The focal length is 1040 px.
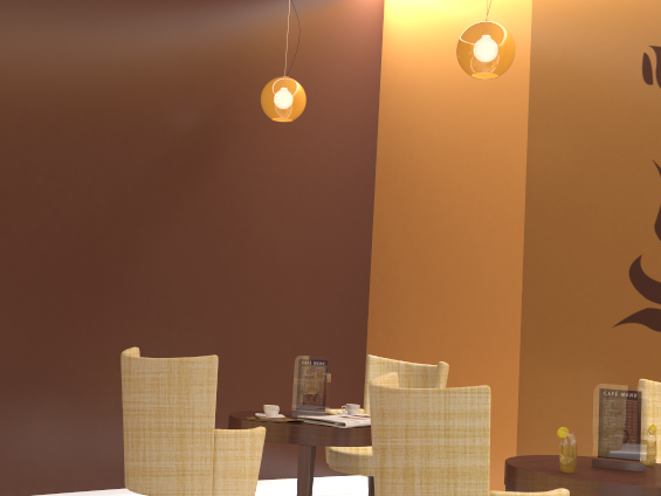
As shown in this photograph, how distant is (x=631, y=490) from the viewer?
3787 millimetres

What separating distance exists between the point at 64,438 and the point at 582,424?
3.09 m

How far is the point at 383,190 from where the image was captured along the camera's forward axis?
7.88 metres

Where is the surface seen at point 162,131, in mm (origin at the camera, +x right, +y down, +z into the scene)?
(-1105, -763, 6751)

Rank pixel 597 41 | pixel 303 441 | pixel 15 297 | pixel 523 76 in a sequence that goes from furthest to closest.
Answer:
pixel 523 76, pixel 597 41, pixel 15 297, pixel 303 441

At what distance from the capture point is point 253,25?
286 inches

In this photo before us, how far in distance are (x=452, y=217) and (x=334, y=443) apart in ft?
8.20

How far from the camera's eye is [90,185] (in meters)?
6.36

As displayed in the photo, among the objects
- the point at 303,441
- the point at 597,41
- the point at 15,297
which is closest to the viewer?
the point at 303,441

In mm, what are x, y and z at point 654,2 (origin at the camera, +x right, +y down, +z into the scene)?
(1899, -1438, 6090)

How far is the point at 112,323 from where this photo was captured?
21.2ft

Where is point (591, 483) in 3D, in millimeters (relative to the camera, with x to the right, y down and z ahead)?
(945, 853, 3829)

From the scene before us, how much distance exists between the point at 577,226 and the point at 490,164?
0.87m

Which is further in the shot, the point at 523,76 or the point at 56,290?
the point at 523,76

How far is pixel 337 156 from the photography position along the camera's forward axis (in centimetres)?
774

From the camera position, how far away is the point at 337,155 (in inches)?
305

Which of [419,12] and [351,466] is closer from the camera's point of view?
[351,466]

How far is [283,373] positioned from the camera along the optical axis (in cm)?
738

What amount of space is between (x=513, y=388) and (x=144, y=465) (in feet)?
8.98

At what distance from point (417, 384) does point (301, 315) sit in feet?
4.14

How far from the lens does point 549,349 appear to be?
649 centimetres

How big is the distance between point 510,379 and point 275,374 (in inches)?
65.4

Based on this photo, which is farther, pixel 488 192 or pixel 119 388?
pixel 488 192
